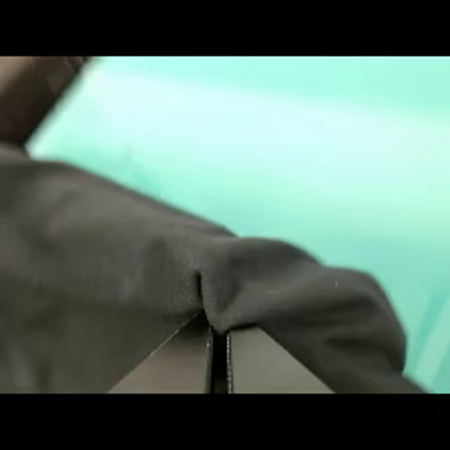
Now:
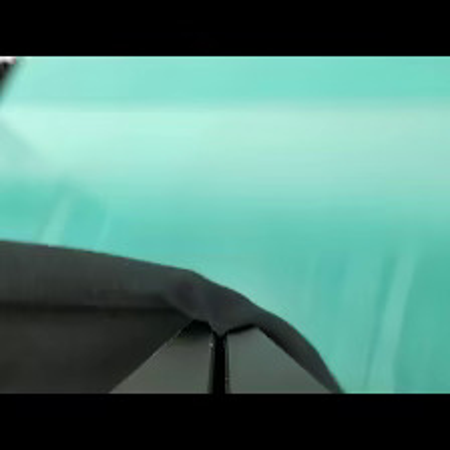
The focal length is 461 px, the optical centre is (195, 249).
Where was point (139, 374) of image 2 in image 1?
on the gripper
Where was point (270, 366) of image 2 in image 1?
on the gripper
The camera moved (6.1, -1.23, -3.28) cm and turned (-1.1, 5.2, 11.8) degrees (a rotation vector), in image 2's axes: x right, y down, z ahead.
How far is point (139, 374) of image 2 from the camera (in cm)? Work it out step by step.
Same point in image 1: it moves with the camera, so can't triangulate
Depth: about 11.3 cm
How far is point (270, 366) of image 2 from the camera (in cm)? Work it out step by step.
Same point in image 1: it moves with the camera, so can't triangulate
Depth: about 11.6 cm
